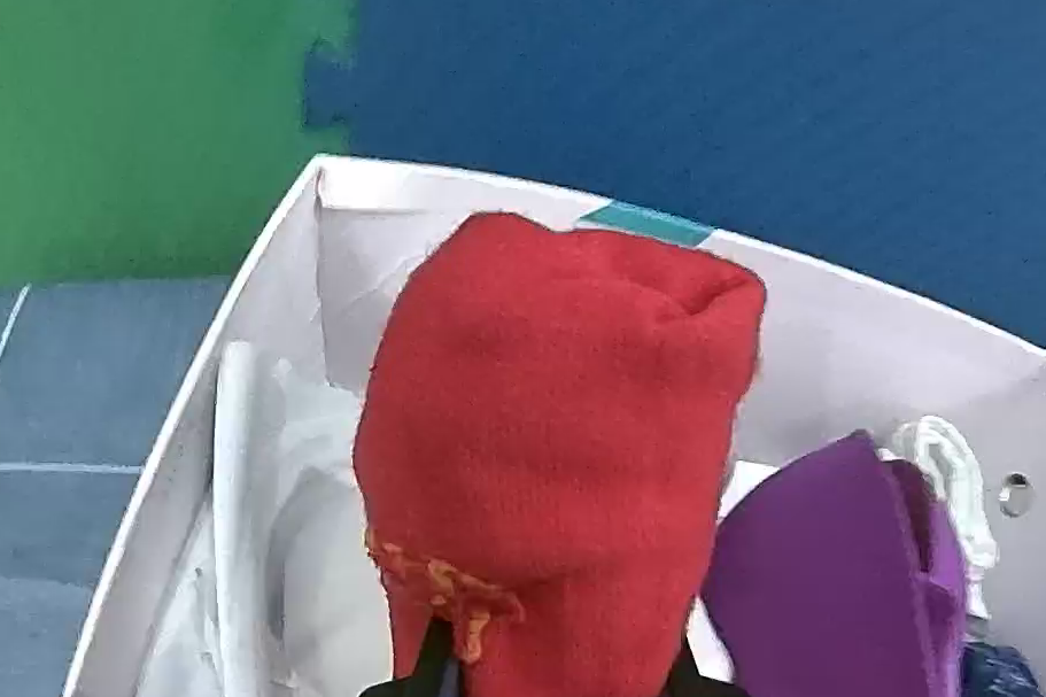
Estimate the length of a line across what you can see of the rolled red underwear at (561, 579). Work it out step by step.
True span ≈ 4.8 cm
Edges: (366, 534), (690, 610)
Span in the image = √((690 − 366)² + (610 − 534)²) = 333 px
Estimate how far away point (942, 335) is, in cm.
23.7
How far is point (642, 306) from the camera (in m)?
0.079
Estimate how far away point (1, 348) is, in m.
0.256
